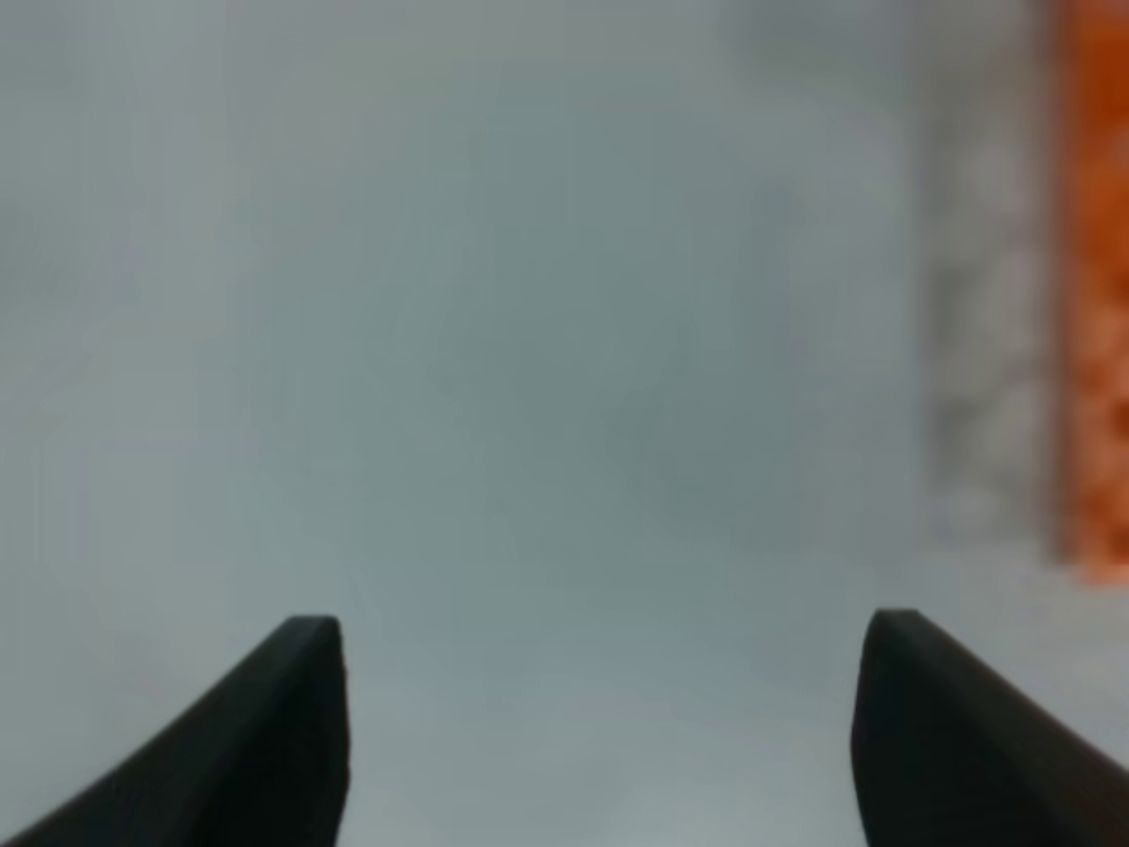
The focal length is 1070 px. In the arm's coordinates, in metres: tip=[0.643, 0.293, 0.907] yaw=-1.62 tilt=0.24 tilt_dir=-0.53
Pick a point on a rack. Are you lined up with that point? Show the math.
Rack: at (1094, 284)
Where the gripper would land: (515, 421)
Error right in the image ≈ 0.158 m
Error up in the image ≈ 0.033 m
Image right, in the arm's axes = (cos(yaw), sin(yaw)) = (cos(-1.62), sin(-1.62)) = (-0.049, -0.999)
Image up, in the arm's axes = (-sin(yaw), cos(yaw)) = (0.999, -0.049)
Move = error right · image right + error up · image up = 0.158 · (-0.049, -0.999) + 0.033 · (0.999, -0.049) = (0.025, -0.159) m
Goal = tip + move = (0.643, 0.293) + (0.025, -0.159) = (0.668, 0.134) m
Length of the move = √(0.025² + (-0.159)²) = 0.161 m
Lined up (within 0.02 m)? 0.161 ≥ 0.02, so no
